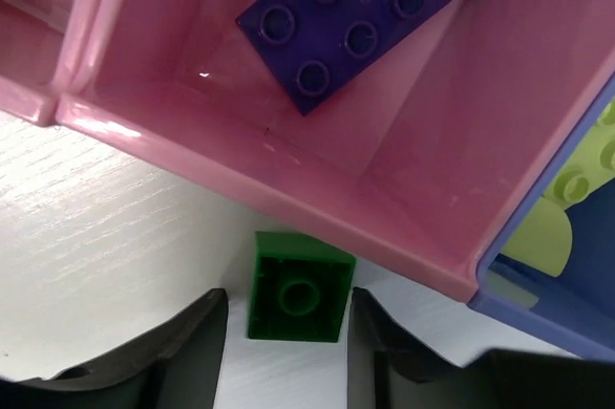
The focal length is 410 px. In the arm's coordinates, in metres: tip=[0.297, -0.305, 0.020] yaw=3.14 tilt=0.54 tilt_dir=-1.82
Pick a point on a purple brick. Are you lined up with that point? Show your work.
Purple brick: pixel (316, 44)
Going straight down, the gripper lands at: (272, 301)
Gap right in the picture ≈ 0.012 m
Gap up in the picture ≈ 0.083 m
Picture right, in the arm's axes = (cos(yaw), sin(yaw)) = (cos(3.14), sin(3.14)) = (-1.000, 0.002)
Picture up, in the arm's axes = (-sin(yaw), cos(yaw)) = (-0.002, -1.000)
Move = gap right * picture right + gap up * picture up = 0.012 * (-1.000, 0.002) + 0.083 * (-0.002, -1.000) = (-0.012, -0.083) m
Goal = tip + move = (0.297, -0.305) + (-0.012, -0.083) = (0.285, -0.388) m
Distance to move = sqrt((-0.012)^2 + (-0.083)^2) = 0.084 m
Lined up (within 0.02 m)? 0.084 >= 0.02, so no
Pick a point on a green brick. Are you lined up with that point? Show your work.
Green brick: pixel (302, 273)
Going straight down, the gripper lands at: (272, 301)
Gap right in the picture ≈ 0.008 m
Gap up in the picture ≈ 0.018 m
Picture right, in the arm's axes = (cos(yaw), sin(yaw)) = (cos(3.14), sin(3.14)) = (-1.000, 0.002)
Picture up, in the arm's axes = (-sin(yaw), cos(yaw)) = (-0.002, -1.000)
Move = gap right * picture right + gap up * picture up = 0.008 * (-1.000, 0.002) + 0.018 * (-0.002, -1.000) = (-0.008, -0.018) m
Goal = tip + move = (0.297, -0.305) + (-0.008, -0.018) = (0.289, -0.323) m
Distance to move = sqrt((-0.008)^2 + (-0.018)^2) = 0.01970 m
Lined up (within 0.02 m)? 0.01970 < 0.02, so yes
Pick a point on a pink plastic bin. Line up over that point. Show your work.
Pink plastic bin: pixel (407, 172)
Going straight down, the gripper lands at: (272, 301)
Gap right in the picture ≈ 0.035 m
Gap up in the picture ≈ 0.049 m
Picture right, in the arm's axes = (cos(yaw), sin(yaw)) = (cos(3.14), sin(3.14)) = (-1.000, 0.002)
Picture up, in the arm's axes = (-sin(yaw), cos(yaw)) = (-0.002, -1.000)
Move = gap right * picture right + gap up * picture up = 0.035 * (-1.000, 0.002) + 0.049 * (-0.002, -1.000) = (-0.035, -0.049) m
Goal = tip + move = (0.297, -0.305) + (-0.035, -0.049) = (0.262, -0.354) m
Distance to move = sqrt((-0.035)^2 + (-0.049)^2) = 0.060 m
Lined up before moving (within 0.02 m)? 0.060 >= 0.02, so no
